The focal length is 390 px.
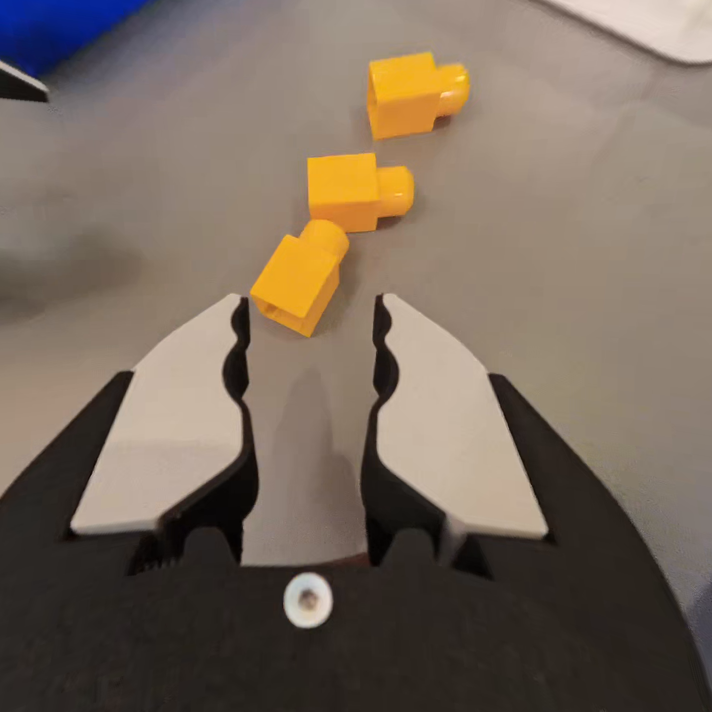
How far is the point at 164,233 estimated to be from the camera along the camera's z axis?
0.760 ft

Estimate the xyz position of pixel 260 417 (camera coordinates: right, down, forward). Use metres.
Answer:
(-0.052, 0.031, 0.207)

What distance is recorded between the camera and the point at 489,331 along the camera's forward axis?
8.74 inches

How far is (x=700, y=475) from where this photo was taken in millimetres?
208

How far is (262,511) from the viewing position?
197 mm

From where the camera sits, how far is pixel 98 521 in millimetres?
59

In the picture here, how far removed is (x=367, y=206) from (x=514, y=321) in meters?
0.101

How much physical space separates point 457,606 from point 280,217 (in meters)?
0.227

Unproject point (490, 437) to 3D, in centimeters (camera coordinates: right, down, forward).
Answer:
(2.5, 1.5, 8.1)

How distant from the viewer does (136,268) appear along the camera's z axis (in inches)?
8.89

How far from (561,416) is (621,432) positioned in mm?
28

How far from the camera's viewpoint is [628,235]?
237 millimetres

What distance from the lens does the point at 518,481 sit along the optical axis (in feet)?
0.241

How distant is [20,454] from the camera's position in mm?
198

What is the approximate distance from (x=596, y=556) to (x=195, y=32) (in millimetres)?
387

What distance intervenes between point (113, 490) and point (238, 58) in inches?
12.73

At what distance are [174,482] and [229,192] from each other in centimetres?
22.3

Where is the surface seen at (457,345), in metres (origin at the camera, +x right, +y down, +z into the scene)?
(0.025, -0.004, 0.105)
